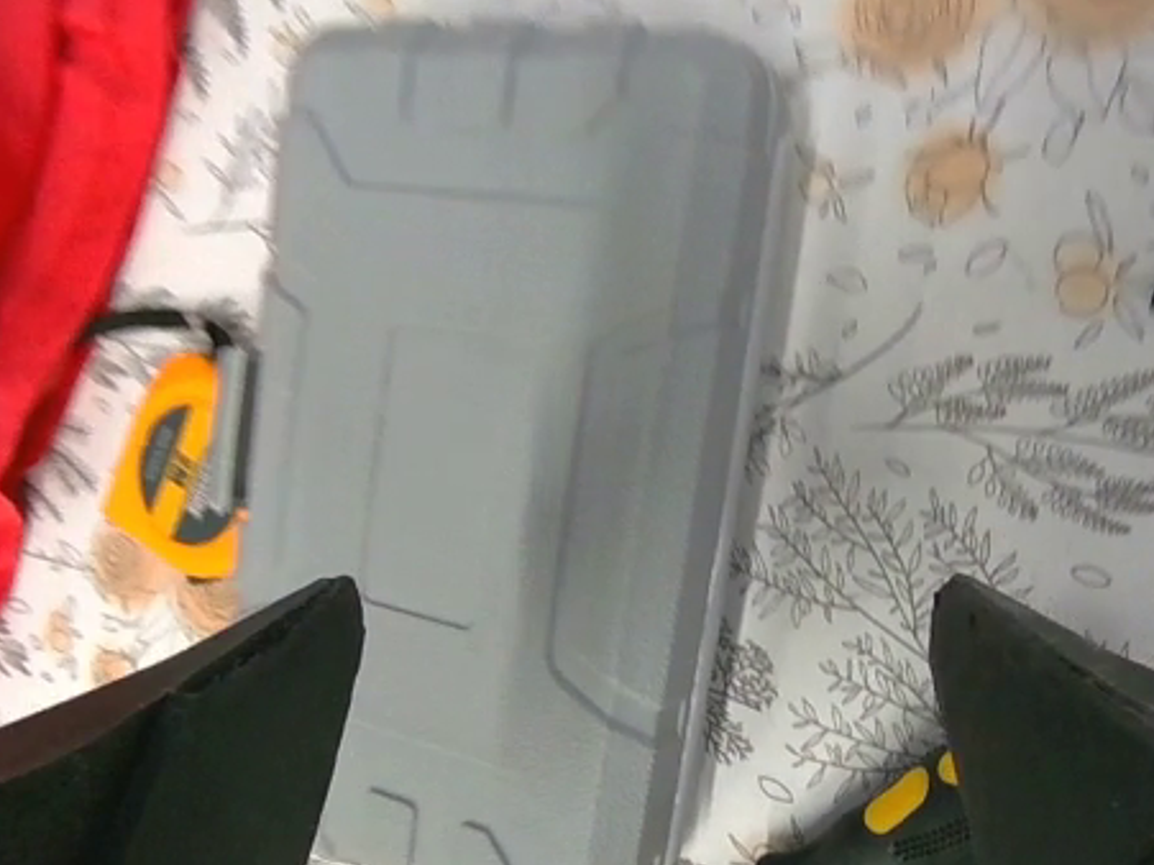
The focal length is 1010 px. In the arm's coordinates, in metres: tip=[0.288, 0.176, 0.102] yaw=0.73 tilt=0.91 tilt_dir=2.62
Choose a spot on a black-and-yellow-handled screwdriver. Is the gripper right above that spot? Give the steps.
Black-and-yellow-handled screwdriver: at (881, 838)
Spot straight below the gripper: (801, 545)
Error right in the image ~ 0.022 m
Error up in the image ~ -0.060 m
Image right, in the arm's axes = (cos(yaw), sin(yaw)) = (cos(0.73), sin(0.73)) = (0.745, 0.667)
Image up, in the arm's axes = (-sin(yaw), cos(yaw)) = (-0.667, 0.745)
Move = error right * image right + error up * image up = 0.022 * (0.745, 0.667) + (-0.060) * (-0.667, 0.745) = (0.056, -0.030) m
Goal = tip + move = (0.288, 0.176) + (0.056, -0.030) = (0.344, 0.146) m
Distance to move = sqrt(0.056**2 + (-0.030)**2) = 0.064 m
Lined up (within 0.02 m)? 0.064 >= 0.02, so no
